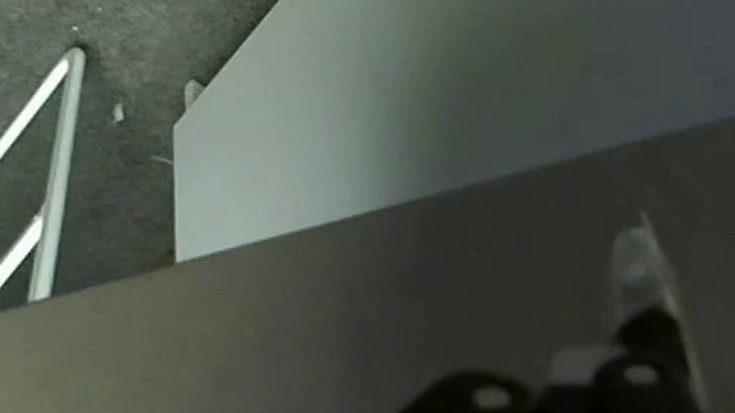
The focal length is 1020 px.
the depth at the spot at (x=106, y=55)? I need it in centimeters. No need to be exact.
Close to 147cm.
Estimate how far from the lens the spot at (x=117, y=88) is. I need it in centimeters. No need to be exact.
Its depth is about 150cm.
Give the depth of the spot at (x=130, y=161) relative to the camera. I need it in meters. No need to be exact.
Depth: 1.57m.
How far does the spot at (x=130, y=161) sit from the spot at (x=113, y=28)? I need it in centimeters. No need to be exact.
It's about 21cm.
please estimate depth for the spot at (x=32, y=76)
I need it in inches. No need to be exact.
58in, roughly.
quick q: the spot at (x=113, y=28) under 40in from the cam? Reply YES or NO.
NO
